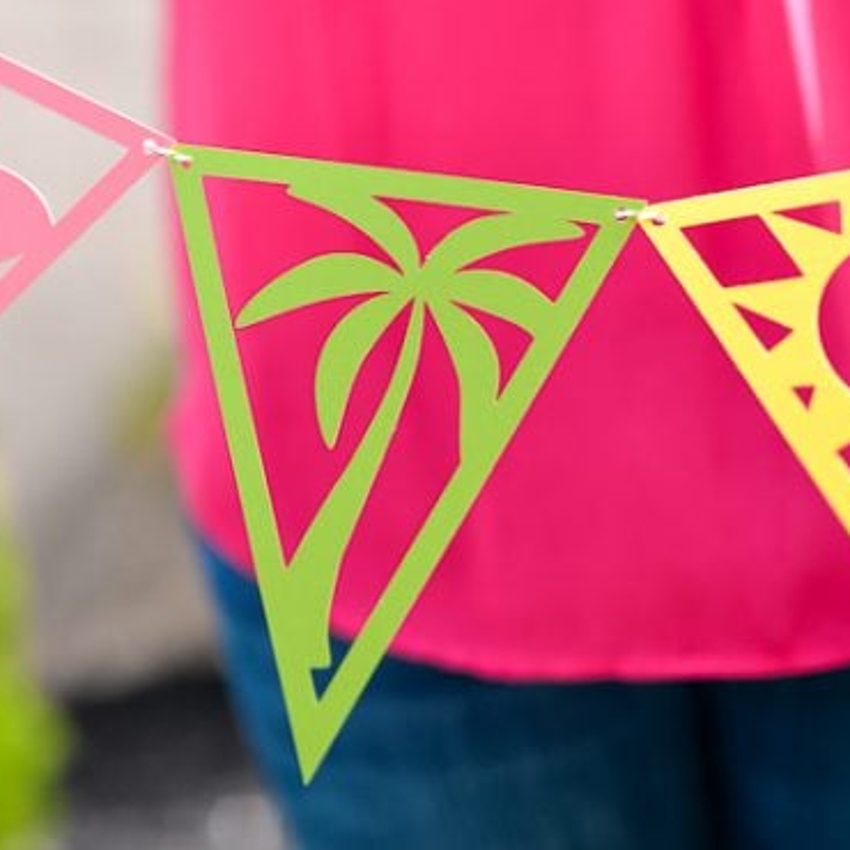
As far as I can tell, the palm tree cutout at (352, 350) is 84.0 centimetres from the camera.
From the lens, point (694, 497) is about 86.8 centimetres away.
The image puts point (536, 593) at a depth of 88.3 centimetres.
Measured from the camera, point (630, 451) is 87.4 centimetres away.
